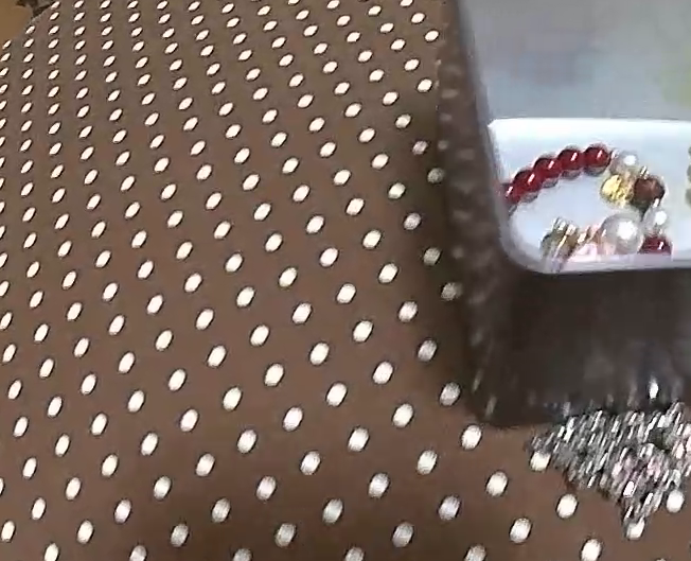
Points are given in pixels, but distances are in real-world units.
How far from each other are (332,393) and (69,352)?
0.252ft

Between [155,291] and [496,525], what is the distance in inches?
4.28

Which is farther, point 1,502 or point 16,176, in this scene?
point 16,176

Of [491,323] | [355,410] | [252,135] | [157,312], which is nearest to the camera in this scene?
[491,323]

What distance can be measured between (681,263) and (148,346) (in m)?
0.13

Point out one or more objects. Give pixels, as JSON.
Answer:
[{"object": "red bead bracelet", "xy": [564, 168]}]

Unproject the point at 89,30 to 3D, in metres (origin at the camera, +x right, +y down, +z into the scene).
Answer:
(-0.113, -0.111, 0.252)

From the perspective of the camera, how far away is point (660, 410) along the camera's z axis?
13.8cm

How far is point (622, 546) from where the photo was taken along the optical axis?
12.5 centimetres

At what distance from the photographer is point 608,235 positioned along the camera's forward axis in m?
0.16

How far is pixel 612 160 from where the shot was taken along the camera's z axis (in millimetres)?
175

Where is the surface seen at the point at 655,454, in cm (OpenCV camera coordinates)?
(7.0, 3.8, 13.3)

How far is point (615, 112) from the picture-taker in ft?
0.61

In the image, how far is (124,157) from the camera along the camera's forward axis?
208mm

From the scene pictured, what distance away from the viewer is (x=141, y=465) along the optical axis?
0.496 ft

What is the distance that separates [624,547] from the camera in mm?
125

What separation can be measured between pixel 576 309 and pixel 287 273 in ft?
0.31

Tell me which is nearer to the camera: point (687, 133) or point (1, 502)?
point (1, 502)
